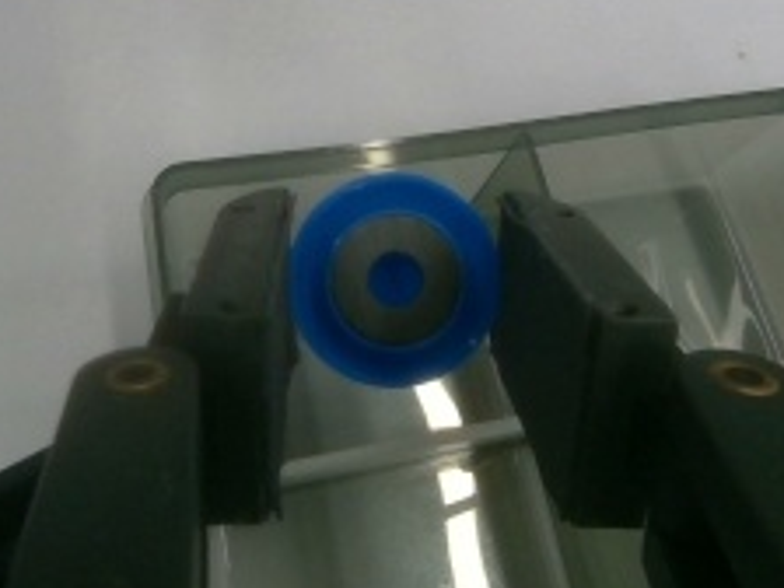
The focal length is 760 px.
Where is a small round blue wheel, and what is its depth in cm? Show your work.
Pixel: (393, 271)
Edge pixels: (395, 173), (395, 386)
Size in the image = 386 − 173 = 213 px
Actual size ≈ 2.6 cm
Depth = focal length × actual size ÷ size in the image = 760 × 2.6 ÷ 213 = 9.3 cm
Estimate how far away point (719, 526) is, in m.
0.056
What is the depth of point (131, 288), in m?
0.157
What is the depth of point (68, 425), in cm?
6.1
